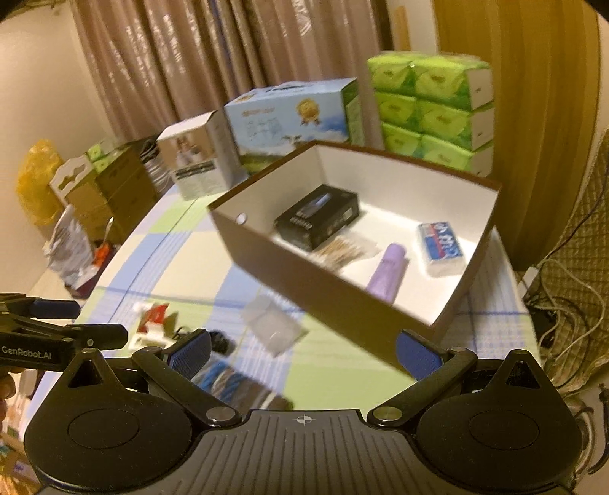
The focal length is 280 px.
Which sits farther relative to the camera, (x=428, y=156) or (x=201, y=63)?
(x=201, y=63)

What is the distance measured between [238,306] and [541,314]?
746 millimetres

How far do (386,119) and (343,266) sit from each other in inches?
15.75

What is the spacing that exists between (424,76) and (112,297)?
0.74 m

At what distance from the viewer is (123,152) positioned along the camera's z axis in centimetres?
115.5

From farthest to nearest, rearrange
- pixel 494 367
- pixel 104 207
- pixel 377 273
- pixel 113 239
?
pixel 113 239
pixel 104 207
pixel 377 273
pixel 494 367

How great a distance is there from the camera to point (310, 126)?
0.52 metres

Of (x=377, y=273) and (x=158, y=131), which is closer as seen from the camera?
(x=377, y=273)

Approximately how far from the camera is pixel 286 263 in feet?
1.02

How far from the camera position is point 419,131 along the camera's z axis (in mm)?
518

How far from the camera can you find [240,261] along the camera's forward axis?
1.415 feet

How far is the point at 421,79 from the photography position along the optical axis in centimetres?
41.9

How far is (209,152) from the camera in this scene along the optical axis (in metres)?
0.59

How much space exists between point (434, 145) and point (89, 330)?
61.5 cm

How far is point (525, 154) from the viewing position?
1.755ft

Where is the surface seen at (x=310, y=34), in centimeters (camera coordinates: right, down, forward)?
(3.0, -106.2, 100.8)

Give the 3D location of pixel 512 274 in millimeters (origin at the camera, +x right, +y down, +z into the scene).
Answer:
(306, 15, 337)

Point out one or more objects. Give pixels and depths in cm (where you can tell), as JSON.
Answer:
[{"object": "clear case", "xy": [272, 324]}, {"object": "black carton", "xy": [318, 215], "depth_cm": 44.4}, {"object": "box", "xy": [304, 267], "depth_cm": 28.5}, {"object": "tissue pack", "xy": [439, 244], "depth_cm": 36.4}, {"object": "purple tube", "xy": [388, 269], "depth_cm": 36.7}]
